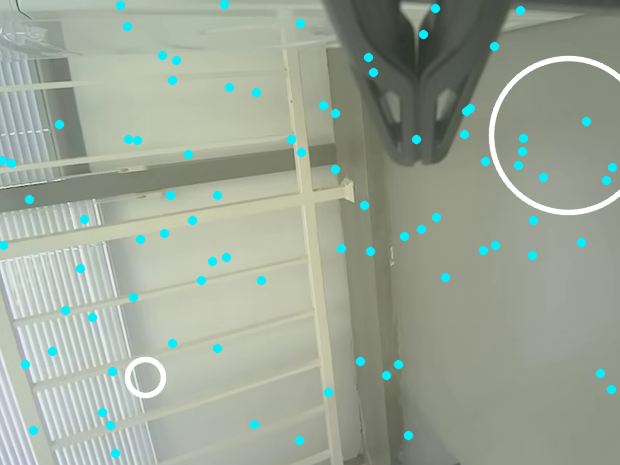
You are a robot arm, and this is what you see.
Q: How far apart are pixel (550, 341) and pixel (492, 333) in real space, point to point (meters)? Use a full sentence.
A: The segment joining pixel (550, 341) and pixel (492, 333) has a length of 0.161 meters.
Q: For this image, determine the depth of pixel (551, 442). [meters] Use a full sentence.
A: The depth at pixel (551, 442) is 0.796 meters.
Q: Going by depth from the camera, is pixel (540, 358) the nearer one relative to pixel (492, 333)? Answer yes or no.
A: Yes.
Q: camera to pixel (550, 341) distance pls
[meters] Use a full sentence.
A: From the look of it, pixel (550, 341) is 0.745 meters from the camera.
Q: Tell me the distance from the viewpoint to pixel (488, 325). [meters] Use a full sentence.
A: Pixel (488, 325) is at a depth of 0.905 meters.
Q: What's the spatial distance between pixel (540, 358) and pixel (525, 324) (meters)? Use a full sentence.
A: Pixel (525, 324) lies at a distance from pixel (540, 358) of about 0.067 meters.
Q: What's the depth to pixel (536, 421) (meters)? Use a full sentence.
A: The z-distance from the camera to pixel (536, 421) is 0.826 meters.
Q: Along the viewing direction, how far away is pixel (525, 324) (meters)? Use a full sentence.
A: The camera is separated from pixel (525, 324) by 0.796 meters.
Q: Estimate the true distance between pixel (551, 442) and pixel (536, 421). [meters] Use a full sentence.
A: Pixel (551, 442) and pixel (536, 421) sit about 0.046 meters from each other.
